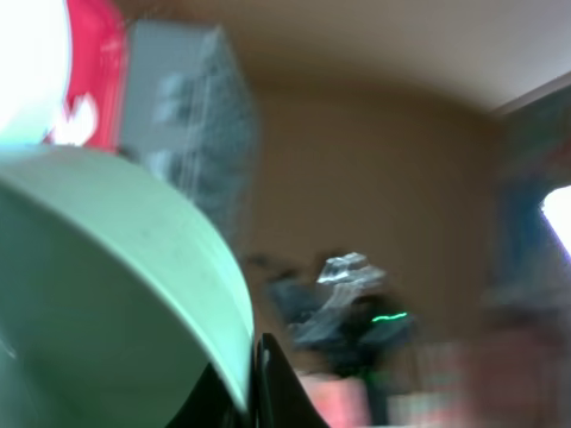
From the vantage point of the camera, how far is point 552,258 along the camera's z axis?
1168mm

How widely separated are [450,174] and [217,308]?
1177 millimetres

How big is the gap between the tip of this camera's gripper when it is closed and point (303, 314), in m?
0.400

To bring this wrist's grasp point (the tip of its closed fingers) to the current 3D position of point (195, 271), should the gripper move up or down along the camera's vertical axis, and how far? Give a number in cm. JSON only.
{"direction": "up", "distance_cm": 2.2}

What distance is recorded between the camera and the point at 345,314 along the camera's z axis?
22.05 inches

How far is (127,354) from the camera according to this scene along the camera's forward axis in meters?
0.129

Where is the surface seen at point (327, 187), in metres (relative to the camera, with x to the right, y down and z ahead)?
(0.119, -0.077, 1.130)

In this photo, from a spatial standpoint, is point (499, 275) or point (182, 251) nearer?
point (182, 251)

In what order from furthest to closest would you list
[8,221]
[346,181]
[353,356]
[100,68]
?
[346,181]
[353,356]
[100,68]
[8,221]

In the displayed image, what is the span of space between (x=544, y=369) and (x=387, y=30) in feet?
3.518

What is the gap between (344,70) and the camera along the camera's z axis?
0.840 metres

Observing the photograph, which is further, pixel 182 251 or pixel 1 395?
pixel 1 395

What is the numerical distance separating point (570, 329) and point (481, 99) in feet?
2.388

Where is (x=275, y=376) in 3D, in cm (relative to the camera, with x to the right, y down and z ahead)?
(-0.2, 2.9, 6.9)

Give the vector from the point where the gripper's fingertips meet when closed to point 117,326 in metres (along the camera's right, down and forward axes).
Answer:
(-0.049, 0.005, 0.033)

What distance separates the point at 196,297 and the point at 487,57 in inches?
34.23

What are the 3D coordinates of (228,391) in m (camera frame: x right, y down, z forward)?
(-0.010, 0.030, 0.064)

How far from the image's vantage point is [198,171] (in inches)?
20.19

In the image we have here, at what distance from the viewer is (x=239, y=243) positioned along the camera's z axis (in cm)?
111.3

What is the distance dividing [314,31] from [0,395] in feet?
2.312

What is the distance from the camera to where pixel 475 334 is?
115.8cm

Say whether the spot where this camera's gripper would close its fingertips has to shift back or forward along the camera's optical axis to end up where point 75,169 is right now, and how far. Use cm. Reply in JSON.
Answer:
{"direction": "back", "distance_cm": 2.0}

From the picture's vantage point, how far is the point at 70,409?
0.126m

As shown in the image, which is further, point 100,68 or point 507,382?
point 507,382

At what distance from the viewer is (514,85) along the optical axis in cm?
89.2

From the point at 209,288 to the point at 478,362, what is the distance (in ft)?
4.229

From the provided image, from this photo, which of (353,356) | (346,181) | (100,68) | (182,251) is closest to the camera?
(182,251)
